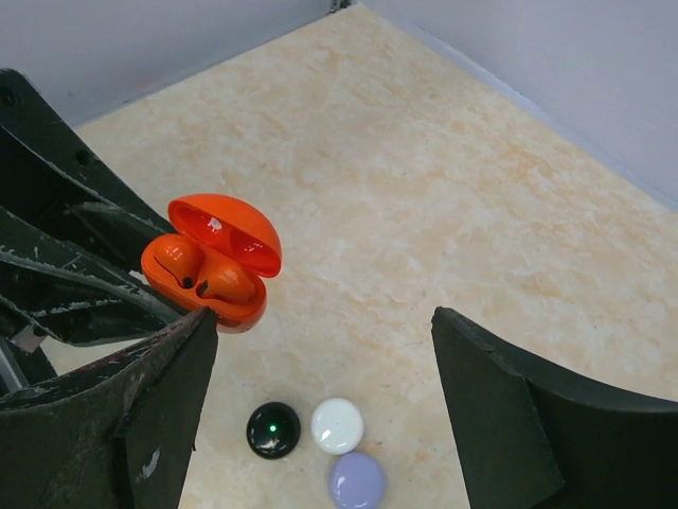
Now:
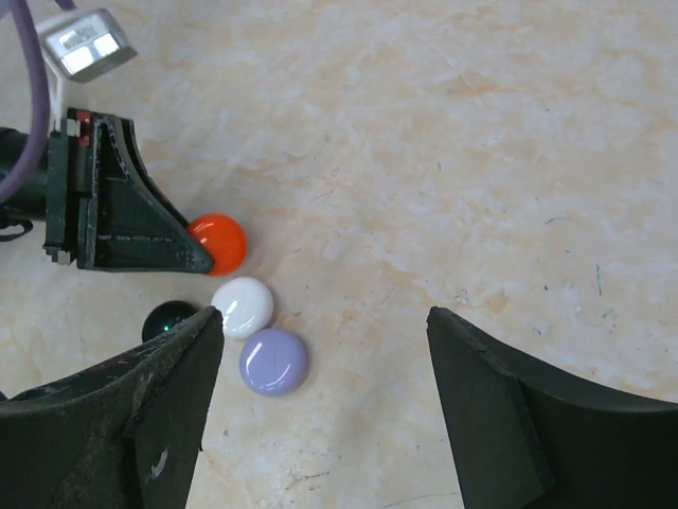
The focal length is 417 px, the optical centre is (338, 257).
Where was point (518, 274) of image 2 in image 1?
hidden
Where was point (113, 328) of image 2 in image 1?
[214, 408]
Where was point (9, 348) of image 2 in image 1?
hidden
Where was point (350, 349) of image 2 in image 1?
[418, 487]
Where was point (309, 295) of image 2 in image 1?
[391, 429]
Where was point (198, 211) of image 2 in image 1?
[309, 323]
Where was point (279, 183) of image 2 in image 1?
[379, 321]
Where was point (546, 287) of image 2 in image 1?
hidden
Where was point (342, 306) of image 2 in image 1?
[417, 447]
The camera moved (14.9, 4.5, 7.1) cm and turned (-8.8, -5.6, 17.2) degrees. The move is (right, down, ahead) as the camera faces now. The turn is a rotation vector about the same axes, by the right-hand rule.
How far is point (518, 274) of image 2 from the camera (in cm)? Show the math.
Match in image 1: hidden, so can't triangulate
Estimated depth ≈ 31.7 cm
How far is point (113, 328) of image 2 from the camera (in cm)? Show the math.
Match in image 1: (214, 408)
Lens distortion: small
Corrected for the turn = (214, 408) rotated by (8.8, 5.6, -17.2) degrees = (299, 359)
Disparity in x = 299 − 113 = 186 px
Pixels from centre = 299 − 338 = -39 px
Depth = (focal length × move right − pixels from centre × move ahead) ÷ disparity = (417 × 14.9 − (-39) × 7.1) ÷ 186 = (6213.3 − (-276.9)) ÷ 186 = 6490.2 ÷ 186 = 34.9 cm
